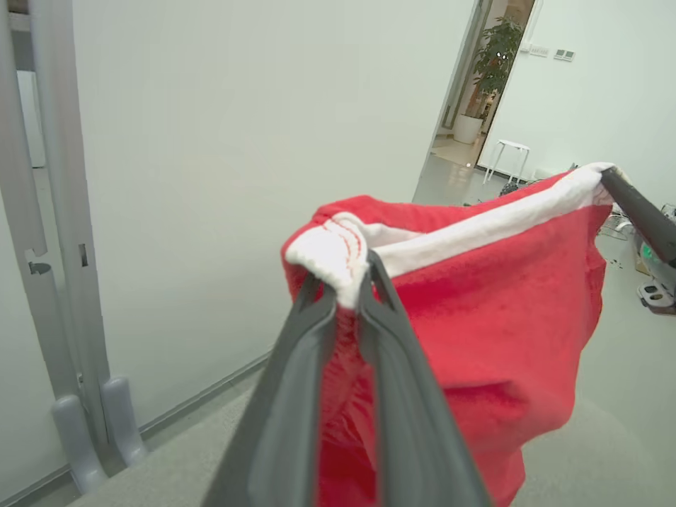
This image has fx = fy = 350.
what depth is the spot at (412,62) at 82.6 cm
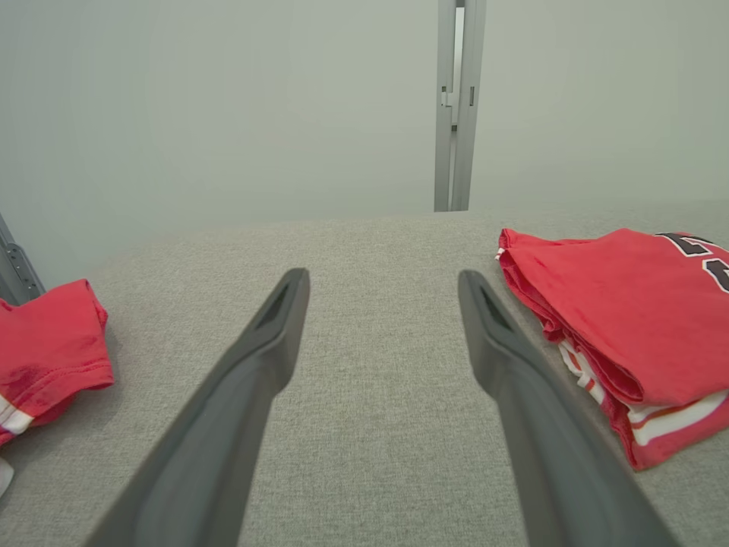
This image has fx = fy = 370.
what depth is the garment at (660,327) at 23.2 cm
